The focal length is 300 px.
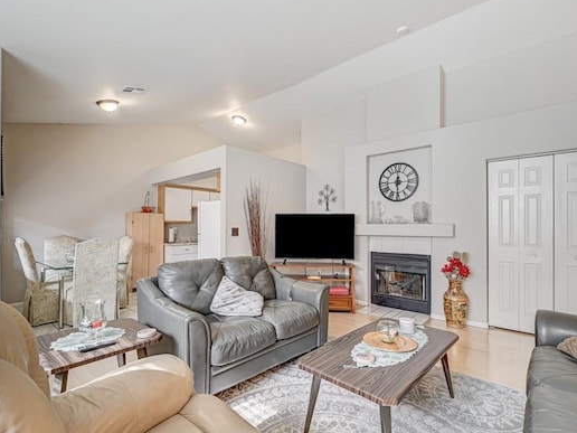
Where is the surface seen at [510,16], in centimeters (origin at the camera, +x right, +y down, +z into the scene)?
(233, -210, 329)

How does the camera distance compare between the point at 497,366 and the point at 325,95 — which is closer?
the point at 497,366

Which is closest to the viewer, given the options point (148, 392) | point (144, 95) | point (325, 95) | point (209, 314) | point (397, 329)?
point (148, 392)

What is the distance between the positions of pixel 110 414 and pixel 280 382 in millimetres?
1494

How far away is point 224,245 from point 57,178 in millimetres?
3116

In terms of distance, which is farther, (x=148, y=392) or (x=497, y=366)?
(x=497, y=366)

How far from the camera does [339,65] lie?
4.11 meters

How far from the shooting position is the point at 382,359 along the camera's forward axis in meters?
1.76

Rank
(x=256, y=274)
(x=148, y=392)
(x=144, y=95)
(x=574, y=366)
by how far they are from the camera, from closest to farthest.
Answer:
(x=148, y=392)
(x=574, y=366)
(x=256, y=274)
(x=144, y=95)

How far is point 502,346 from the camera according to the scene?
10.2 ft

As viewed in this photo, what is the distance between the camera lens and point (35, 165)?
4733mm

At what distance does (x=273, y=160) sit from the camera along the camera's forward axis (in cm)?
503

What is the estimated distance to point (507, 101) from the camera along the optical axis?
380 cm

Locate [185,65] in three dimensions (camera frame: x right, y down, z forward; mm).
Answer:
(-1123, -1631, 3320)

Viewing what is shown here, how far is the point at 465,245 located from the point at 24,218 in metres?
6.34

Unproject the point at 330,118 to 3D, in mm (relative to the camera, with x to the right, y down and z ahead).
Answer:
(737, -1736, 5444)

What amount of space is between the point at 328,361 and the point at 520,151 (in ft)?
10.9

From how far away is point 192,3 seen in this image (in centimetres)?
235

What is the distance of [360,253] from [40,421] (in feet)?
14.6

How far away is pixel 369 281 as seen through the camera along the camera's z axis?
4.68m

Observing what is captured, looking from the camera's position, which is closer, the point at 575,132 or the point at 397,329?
the point at 397,329

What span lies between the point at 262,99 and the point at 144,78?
2.10 metres

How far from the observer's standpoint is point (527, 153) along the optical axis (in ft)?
11.3
